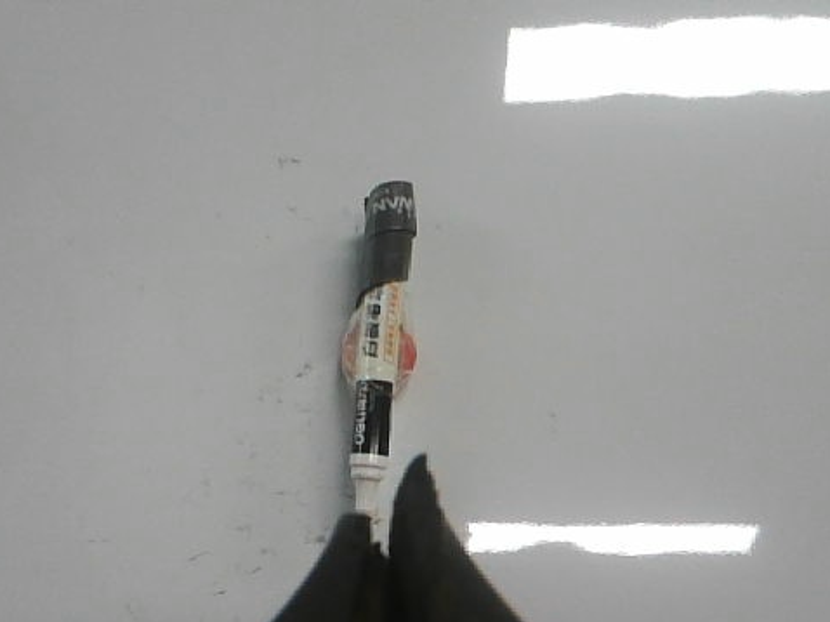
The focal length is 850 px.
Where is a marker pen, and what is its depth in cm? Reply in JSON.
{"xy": [381, 351], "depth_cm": 32.3}
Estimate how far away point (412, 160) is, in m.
0.37
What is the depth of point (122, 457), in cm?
33.9
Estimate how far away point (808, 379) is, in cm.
34.7
